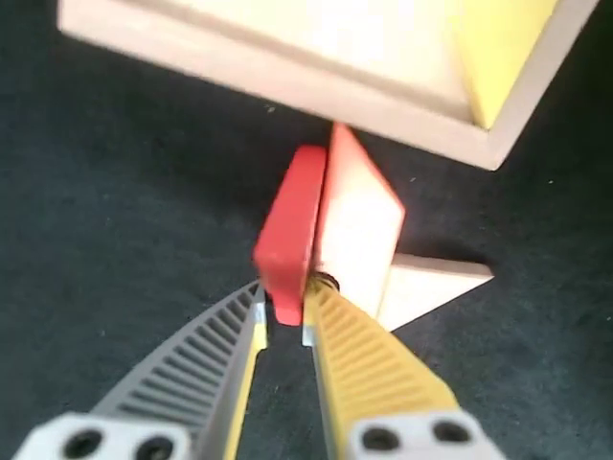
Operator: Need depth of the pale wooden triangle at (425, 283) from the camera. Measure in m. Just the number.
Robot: 0.163
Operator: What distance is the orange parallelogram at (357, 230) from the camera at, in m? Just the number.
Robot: 0.145
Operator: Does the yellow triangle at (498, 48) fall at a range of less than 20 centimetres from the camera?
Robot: Yes
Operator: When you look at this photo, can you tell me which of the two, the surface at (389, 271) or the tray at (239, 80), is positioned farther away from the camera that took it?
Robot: surface at (389, 271)
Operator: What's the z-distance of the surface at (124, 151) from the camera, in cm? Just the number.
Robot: 14.5
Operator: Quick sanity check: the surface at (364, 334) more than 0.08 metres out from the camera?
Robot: Yes
